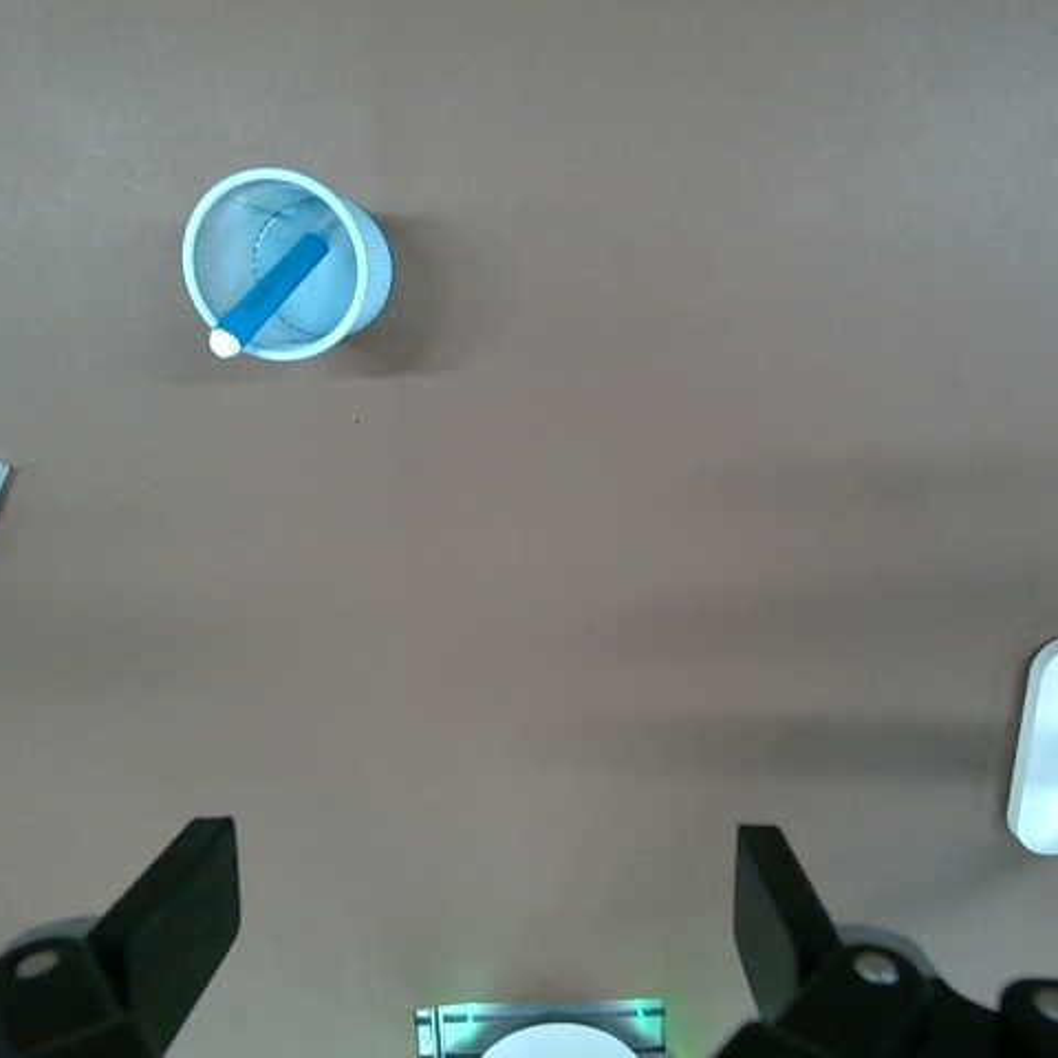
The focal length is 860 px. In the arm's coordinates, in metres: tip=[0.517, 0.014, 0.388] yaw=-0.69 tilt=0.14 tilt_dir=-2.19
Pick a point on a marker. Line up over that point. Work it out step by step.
Marker: pixel (276, 289)
Where the gripper would land: (522, 468)
Error right in the image ≈ -0.122 m
Error up in the image ≈ 0.110 m
Image right, in the arm's axes = (cos(yaw), sin(yaw)) = (cos(-0.69), sin(-0.69)) = (0.771, -0.637)
Image up, in the arm's axes = (-sin(yaw), cos(yaw)) = (0.637, 0.771)
Move = error right × image right + error up × image up = -0.122 × (0.771, -0.637) + 0.110 × (0.637, 0.771) = (-0.024, 0.163) m
New position = tip + move = (0.517, 0.014) + (-0.024, 0.163) = (0.493, 0.177) m
Length of the move = √((-0.024)² + 0.163²) = 0.165 m
Lined up to begin with (within 0.02 m)? 0.165 ≥ 0.02, so no
